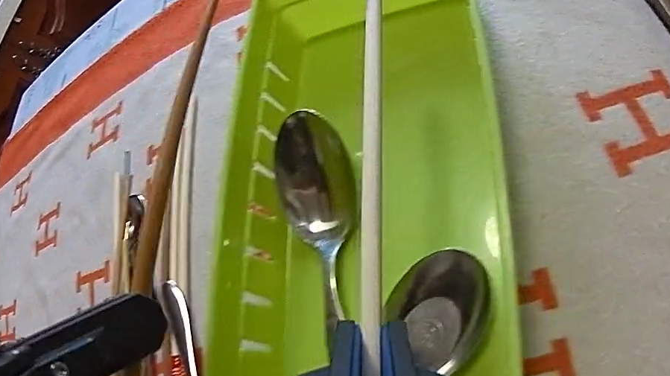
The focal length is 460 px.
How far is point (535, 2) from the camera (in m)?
0.209
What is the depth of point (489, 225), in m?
0.182
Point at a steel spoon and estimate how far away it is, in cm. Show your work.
Pixel: (443, 295)
Opposite edges: (413, 265), (475, 349)
Apparent size = √((475 − 413)² + (349 − 265)²) = 104 px
Physical size ≈ 4.0 cm
Distance from the camera = focal length × physical size ÷ apparent size = 460 × 4.0 ÷ 104 = 17.7 cm
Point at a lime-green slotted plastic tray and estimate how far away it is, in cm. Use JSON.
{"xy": [302, 53], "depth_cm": 25.9}
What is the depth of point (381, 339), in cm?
11.3
